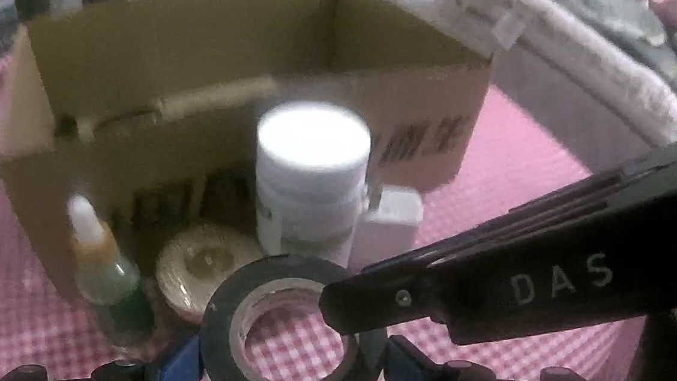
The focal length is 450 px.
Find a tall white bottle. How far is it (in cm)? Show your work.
Location: (310, 177)
Opposite edges: (256, 175), (366, 186)
Apparent span = √((366 - 256)² + (186 - 175)²) = 111 px
True span ≈ 5.1 cm
Distance from the camera = focal length · true span / apparent span = 450 · 5.1 / 111 = 20.7 cm
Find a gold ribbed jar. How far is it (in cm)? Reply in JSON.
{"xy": [203, 273], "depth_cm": 22.5}
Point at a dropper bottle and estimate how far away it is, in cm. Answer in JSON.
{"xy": [107, 285], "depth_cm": 20.1}
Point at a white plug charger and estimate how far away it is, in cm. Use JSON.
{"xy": [385, 228], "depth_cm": 25.7}
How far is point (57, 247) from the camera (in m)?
0.22
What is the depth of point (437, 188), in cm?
34.4
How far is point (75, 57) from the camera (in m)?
0.34
